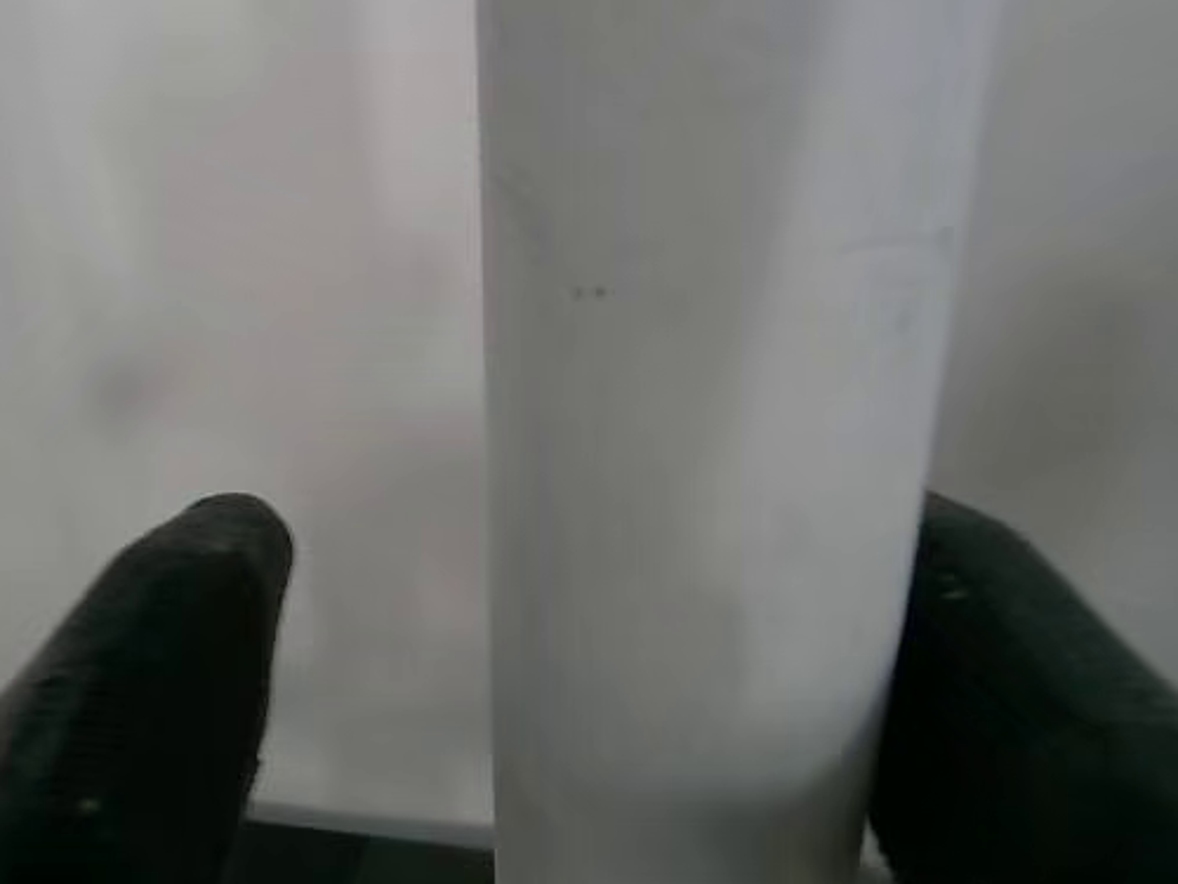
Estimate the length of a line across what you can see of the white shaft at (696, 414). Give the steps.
Real span ≈ 3.1 cm
Opposite edges: (491, 414), (931, 414)
Span in pixels = 931 − 491 = 440 px
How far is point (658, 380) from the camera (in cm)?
6.3
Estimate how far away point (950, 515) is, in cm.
7.7
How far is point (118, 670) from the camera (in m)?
0.07
